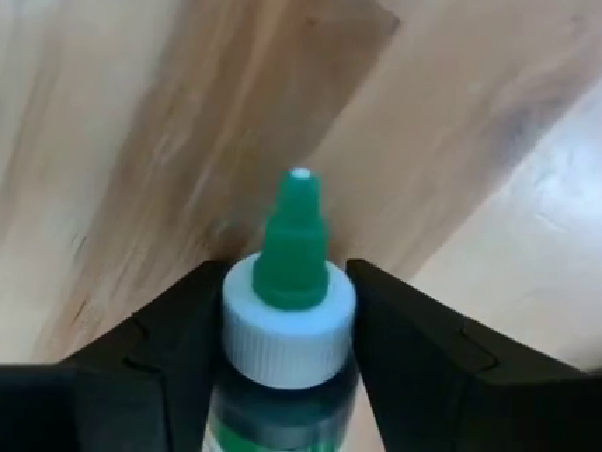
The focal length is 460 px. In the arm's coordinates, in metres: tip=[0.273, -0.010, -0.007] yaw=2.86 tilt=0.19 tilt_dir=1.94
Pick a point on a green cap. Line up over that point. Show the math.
Green cap: at (291, 267)
Spot straight below the gripper: (287, 282)
Offset right in the picture ≈ -0.003 m
Offset up in the picture ≈ 0.019 m
Picture right, in the arm's axes = (cos(yaw), sin(yaw)) = (cos(2.86), sin(2.86)) = (-0.961, 0.278)
Picture up, in the arm's axes = (-sin(yaw), cos(yaw)) = (-0.278, -0.961)
Move = offset right * picture right + offset up * picture up = -0.003 * (-0.961, 0.278) + 0.019 * (-0.278, -0.961) = (-0.002, -0.019) m
New position = tip + move = (0.273, -0.010) + (-0.002, -0.019) = (0.271, -0.029) m
Length of the move = sqrt((-0.002)^2 + (-0.019)^2) = 0.019 m
Lined up before moving (within 0.02 m)? 0.019 < 0.02, so yes
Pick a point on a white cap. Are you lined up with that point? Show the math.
White cap: at (288, 346)
Spot straight below the gripper: (287, 282)
Offset right in the picture ≈ -0.005 m
Offset up in the picture ≈ 0.006 m, after correcting for the viewing angle (in raw pixels, the point is below the landing spot)
Picture right, in the arm's axes = (cos(yaw), sin(yaw)) = (cos(2.86), sin(2.86)) = (-0.961, 0.278)
Picture up, in the arm's axes = (-sin(yaw), cos(yaw)) = (-0.278, -0.961)
Move = offset right * picture right + offset up * picture up = -0.005 * (-0.961, 0.278) + 0.006 * (-0.278, -0.961) = (0.003, -0.007) m
New position = tip + move = (0.273, -0.010) + (0.003, -0.007) = (0.276, -0.017) m
Length of the move = sqrt(0.003^2 + (-0.007)^2) = 0.008 m
Lined up (within 0.02 m)? 0.008 < 0.02, so yes
